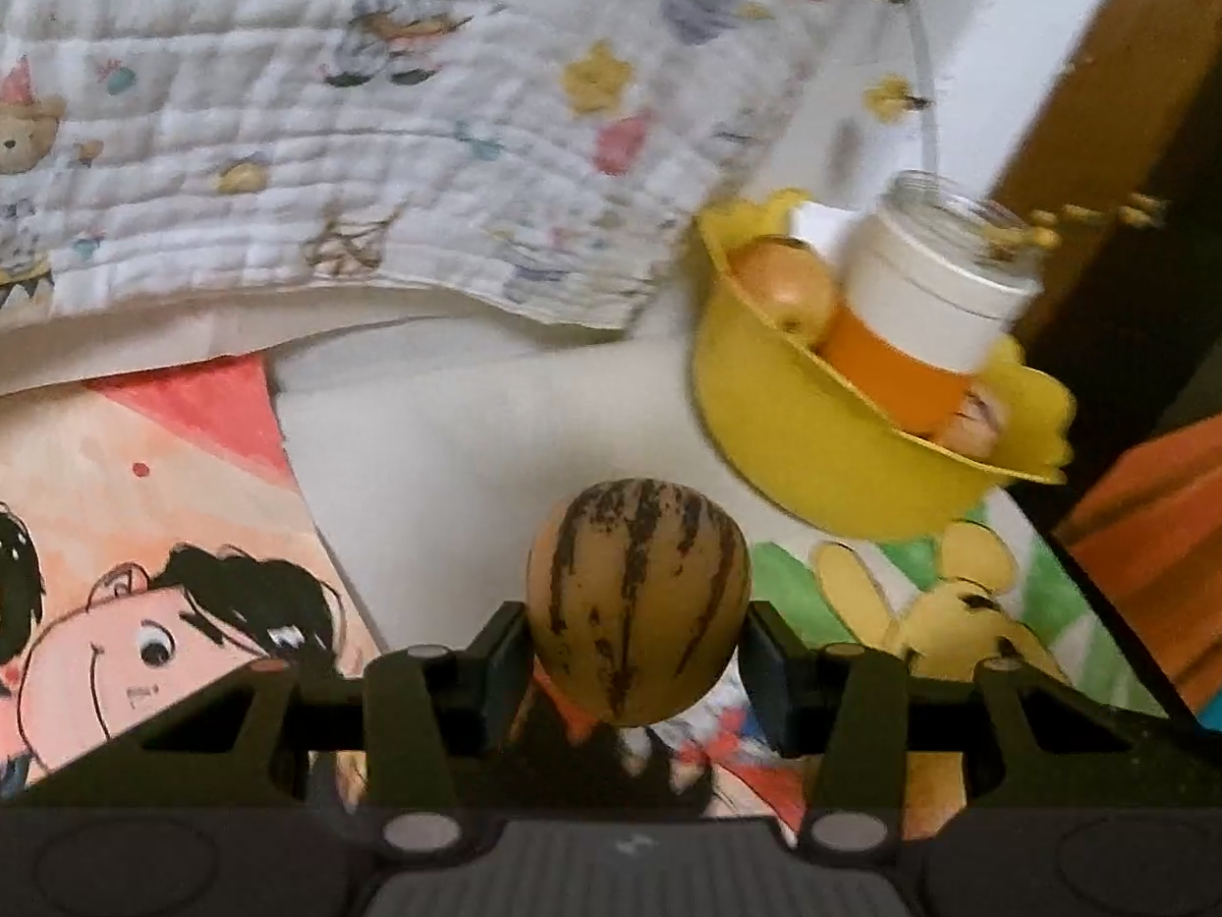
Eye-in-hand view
**Question:** Starting at the middle of the photo, does the path to the yellow bowl at column 801, row 433 head towards or away from the left border?
**Answer:** Away from

**Question:** A person stands in front of the camera, facing it. Which of their hands, left or right, is nearer to the yellow bowl at column 801, row 433?
**Answer:** Left

